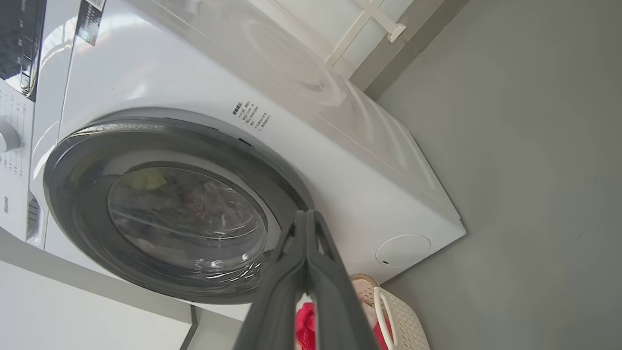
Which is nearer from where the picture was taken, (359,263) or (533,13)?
(359,263)

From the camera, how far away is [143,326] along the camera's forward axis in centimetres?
142.4

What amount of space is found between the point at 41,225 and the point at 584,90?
100.4 centimetres

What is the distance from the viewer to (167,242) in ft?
1.812

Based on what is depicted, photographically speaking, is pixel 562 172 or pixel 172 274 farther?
pixel 172 274

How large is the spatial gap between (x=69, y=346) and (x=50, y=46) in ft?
5.632

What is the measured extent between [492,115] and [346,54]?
65.8cm

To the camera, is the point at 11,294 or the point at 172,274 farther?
the point at 11,294

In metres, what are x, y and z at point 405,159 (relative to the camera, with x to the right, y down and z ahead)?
(0.185, -0.031, 0.552)

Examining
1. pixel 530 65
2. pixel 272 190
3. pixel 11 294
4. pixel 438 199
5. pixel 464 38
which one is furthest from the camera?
pixel 11 294

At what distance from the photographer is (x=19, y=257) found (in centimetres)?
121.6

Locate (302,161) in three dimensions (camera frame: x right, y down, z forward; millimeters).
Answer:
(-13, -20, 393)

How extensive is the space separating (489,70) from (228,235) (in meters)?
0.730

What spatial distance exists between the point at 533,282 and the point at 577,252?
0.070m

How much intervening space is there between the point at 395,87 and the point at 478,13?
32.2 cm

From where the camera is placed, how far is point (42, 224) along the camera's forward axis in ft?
1.554

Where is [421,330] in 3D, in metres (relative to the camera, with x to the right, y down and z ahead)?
(0.188, 0.265, 0.475)

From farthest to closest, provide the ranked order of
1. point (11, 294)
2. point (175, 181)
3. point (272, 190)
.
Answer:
point (11, 294) → point (175, 181) → point (272, 190)

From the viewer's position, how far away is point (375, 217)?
468 mm

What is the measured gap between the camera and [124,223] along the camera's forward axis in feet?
1.624

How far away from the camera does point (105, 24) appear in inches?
11.01

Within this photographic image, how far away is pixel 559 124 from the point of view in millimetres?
486

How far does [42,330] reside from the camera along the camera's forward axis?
124.4 cm
